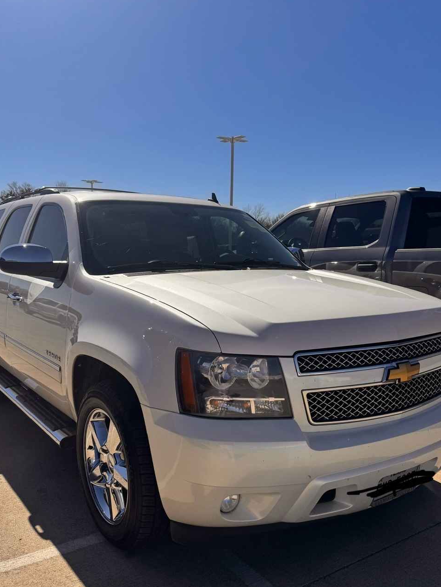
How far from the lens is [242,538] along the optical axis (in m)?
2.20

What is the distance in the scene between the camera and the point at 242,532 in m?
2.18

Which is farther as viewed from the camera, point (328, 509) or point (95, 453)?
point (95, 453)

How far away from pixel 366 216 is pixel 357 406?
397cm

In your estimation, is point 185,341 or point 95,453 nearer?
point 185,341

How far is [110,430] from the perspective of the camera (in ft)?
8.71

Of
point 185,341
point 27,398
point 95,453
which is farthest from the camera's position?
point 27,398

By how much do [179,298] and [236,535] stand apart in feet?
3.42

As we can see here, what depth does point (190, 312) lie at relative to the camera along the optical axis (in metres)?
2.30

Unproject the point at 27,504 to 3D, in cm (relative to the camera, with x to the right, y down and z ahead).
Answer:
(-113, 124, 314)

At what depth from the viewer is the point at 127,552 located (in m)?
2.58

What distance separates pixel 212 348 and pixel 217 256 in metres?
1.61

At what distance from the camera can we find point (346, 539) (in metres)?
2.82

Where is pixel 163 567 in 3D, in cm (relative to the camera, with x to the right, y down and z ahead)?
(-27, 132, 256)

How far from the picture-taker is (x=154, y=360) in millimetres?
2270

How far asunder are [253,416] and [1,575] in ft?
4.74

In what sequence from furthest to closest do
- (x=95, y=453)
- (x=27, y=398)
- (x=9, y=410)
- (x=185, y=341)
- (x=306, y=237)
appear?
1. (x=306, y=237)
2. (x=9, y=410)
3. (x=27, y=398)
4. (x=95, y=453)
5. (x=185, y=341)

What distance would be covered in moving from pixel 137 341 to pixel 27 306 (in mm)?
1617

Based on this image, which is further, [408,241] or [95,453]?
[408,241]

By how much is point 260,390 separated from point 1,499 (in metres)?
1.98

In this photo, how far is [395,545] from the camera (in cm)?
274

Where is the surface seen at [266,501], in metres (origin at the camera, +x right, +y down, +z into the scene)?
(0.18, 0.83, 2.14)

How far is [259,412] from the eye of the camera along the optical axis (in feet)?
7.02
